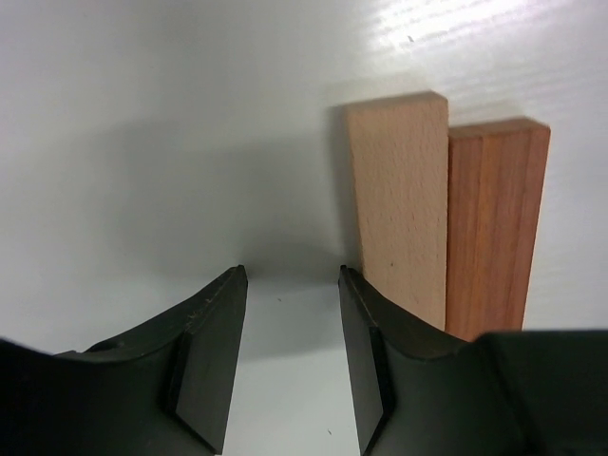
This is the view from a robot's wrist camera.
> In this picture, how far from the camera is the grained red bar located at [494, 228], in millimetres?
123 mm
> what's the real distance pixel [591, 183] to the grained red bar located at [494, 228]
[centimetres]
4.1 cm
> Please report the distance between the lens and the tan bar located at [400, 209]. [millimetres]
121 mm
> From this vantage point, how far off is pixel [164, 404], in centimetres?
6.9 cm
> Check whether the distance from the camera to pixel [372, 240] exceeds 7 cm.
Yep
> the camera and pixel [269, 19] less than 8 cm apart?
Nope
